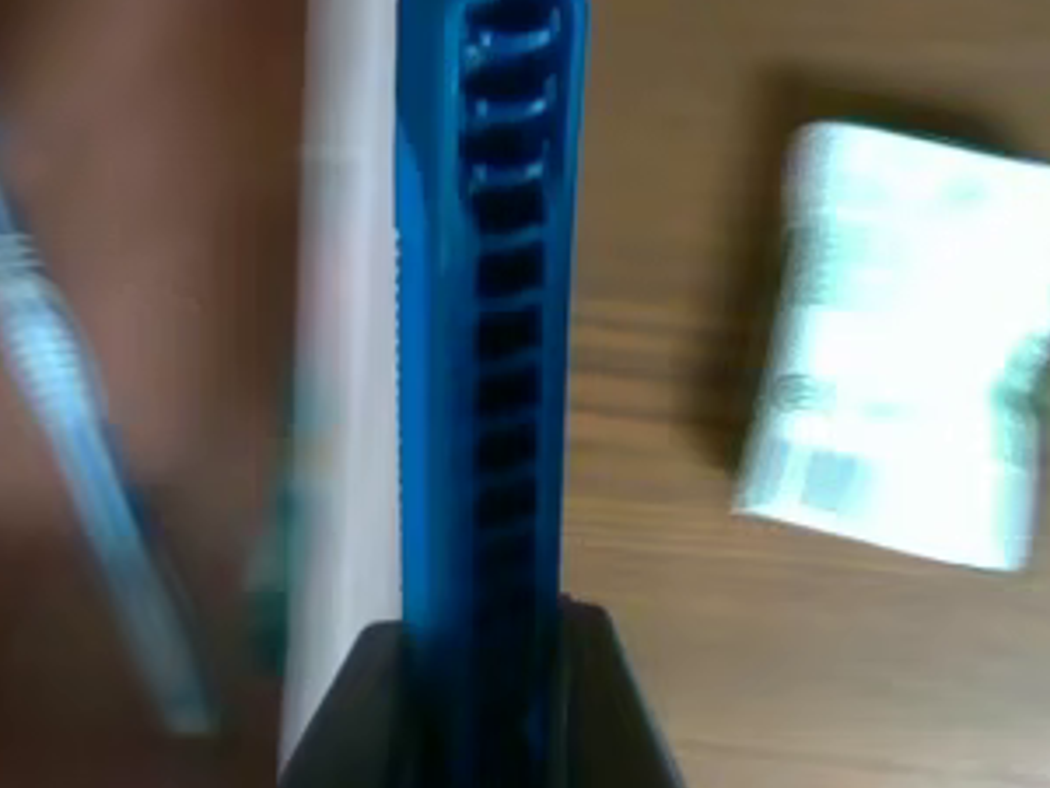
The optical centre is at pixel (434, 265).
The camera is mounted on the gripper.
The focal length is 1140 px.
Using a camera-centered coordinate system with x right, y down, z forward, where is the green-and-white packet, in meters?
=> (0.105, -0.006, 0.232)
